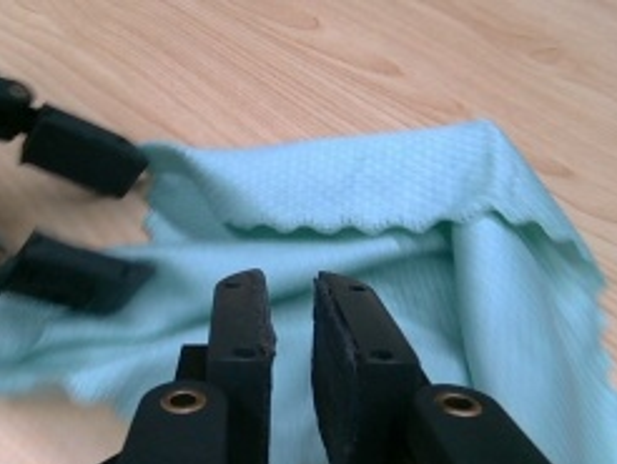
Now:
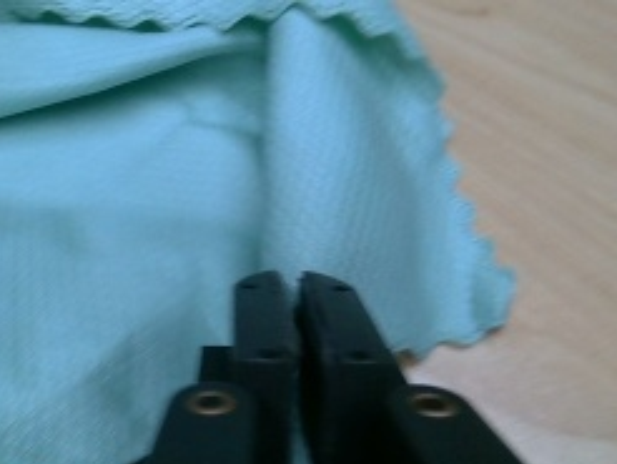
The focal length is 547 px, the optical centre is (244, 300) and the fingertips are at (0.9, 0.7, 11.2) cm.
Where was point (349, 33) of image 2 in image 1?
[534, 240]
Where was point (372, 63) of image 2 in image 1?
[548, 265]
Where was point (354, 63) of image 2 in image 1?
[535, 264]
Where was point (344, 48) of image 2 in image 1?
[527, 251]
